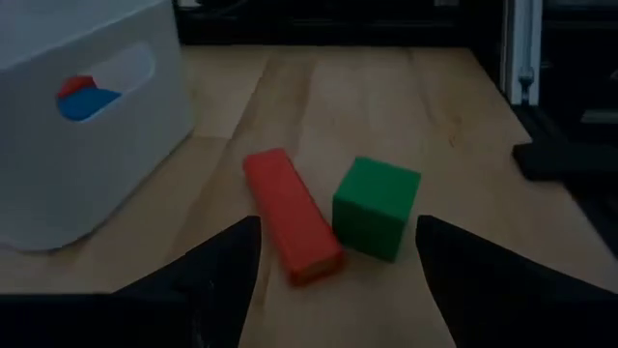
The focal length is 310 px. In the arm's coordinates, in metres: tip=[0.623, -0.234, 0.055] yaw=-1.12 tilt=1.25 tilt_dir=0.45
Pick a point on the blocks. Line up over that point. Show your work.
Blocks: at (377, 208)
Where the gripper would land: (336, 286)
Offset right in the picture ≈ 0.015 m
Offset up in the picture ≈ 0.016 m
Picture right, in the arm's axes = (cos(yaw), sin(yaw)) = (cos(-1.12), sin(-1.12)) = (0.436, -0.900)
Picture up, in the arm's axes = (-sin(yaw), cos(yaw)) = (0.900, 0.436)
Move = offset right × picture right + offset up × picture up = 0.015 × (0.436, -0.900) + 0.016 × (0.900, 0.436) = (0.021, -0.007) m
Target = tip + move = (0.623, -0.234) + (0.021, -0.007) = (0.644, -0.241) m
Length of the move = √(0.021² + (-0.007)²) = 0.022 m
Lined up already (within 0.02 m)? 0.022 ≥ 0.02, so no
